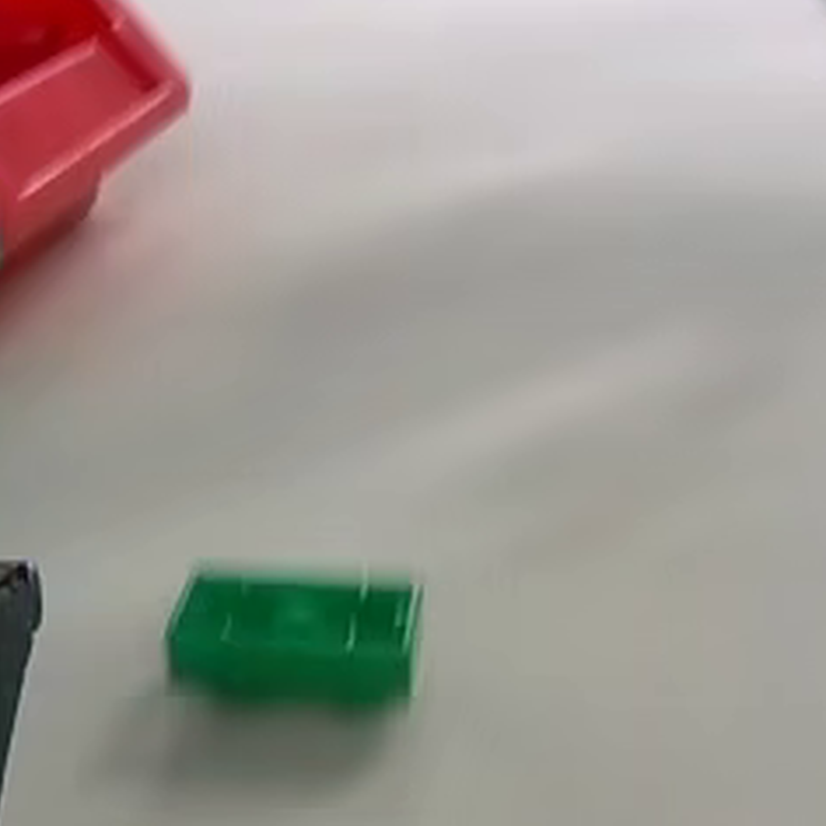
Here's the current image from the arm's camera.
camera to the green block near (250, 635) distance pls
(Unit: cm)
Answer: 18.5 cm
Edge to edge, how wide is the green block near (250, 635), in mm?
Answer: 17 mm
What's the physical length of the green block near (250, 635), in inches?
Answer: 1.3 in
